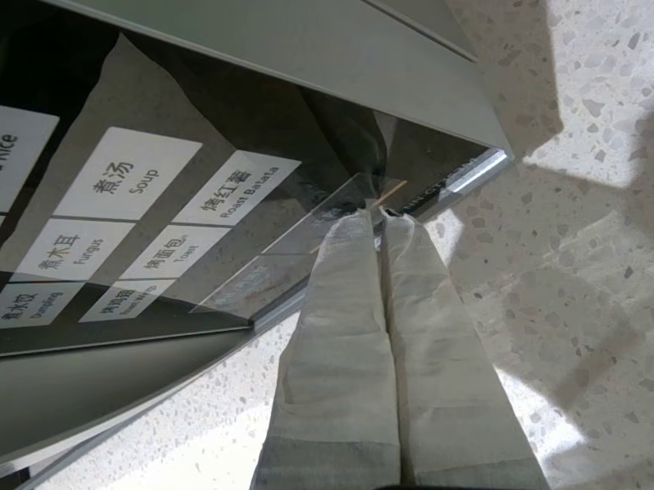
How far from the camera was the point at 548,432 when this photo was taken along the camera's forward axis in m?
0.14

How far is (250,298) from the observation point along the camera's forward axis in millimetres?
150

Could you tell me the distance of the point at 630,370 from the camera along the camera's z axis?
129 mm

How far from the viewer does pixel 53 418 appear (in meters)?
0.12

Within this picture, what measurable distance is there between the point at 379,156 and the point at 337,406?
4.6 centimetres

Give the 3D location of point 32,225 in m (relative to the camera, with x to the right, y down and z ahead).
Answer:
(-0.044, -0.003, 0.081)

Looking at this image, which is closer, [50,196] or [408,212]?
[50,196]

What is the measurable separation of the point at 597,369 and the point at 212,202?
10.3cm

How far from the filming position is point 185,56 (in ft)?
0.21

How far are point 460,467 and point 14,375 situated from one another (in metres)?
0.10

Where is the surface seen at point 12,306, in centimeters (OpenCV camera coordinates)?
(-6.0, 1.2, 10.2)

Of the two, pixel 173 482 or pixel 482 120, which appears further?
pixel 173 482

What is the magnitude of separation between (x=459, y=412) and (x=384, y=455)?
0.044ft

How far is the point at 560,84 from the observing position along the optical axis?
0.14 meters

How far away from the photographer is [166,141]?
0.07 metres

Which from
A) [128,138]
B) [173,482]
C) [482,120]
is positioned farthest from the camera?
[173,482]

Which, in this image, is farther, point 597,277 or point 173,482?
point 173,482

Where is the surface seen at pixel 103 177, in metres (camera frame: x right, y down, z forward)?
(-0.032, -0.010, 0.077)

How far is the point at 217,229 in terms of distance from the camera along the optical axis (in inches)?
4.12

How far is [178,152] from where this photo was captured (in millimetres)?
79

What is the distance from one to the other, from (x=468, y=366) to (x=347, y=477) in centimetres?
2.8

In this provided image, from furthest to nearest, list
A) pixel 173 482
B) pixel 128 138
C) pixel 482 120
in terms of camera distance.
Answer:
1. pixel 173 482
2. pixel 482 120
3. pixel 128 138

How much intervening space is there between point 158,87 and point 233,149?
1.9 cm
